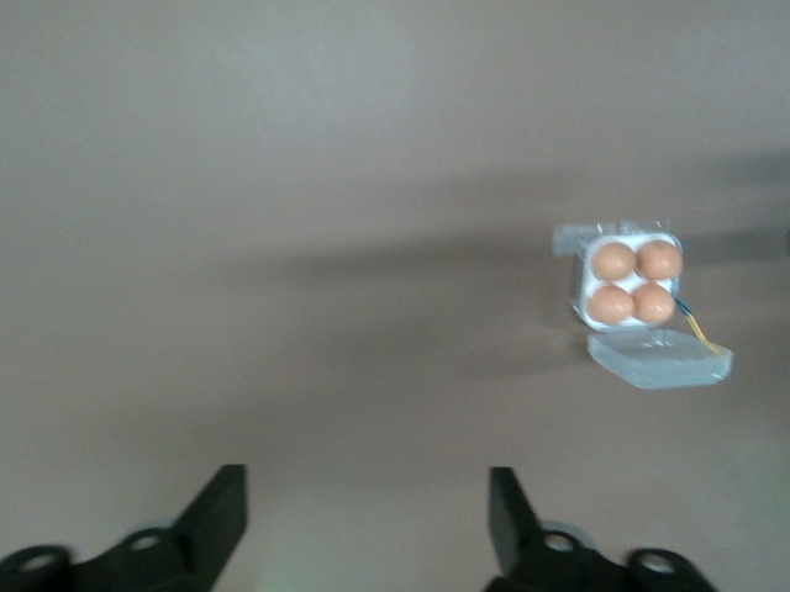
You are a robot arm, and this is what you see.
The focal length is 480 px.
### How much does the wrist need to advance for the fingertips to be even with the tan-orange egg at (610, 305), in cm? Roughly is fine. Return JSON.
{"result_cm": 32}

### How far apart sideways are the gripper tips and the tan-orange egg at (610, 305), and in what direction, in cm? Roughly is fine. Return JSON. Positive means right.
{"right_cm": 22}

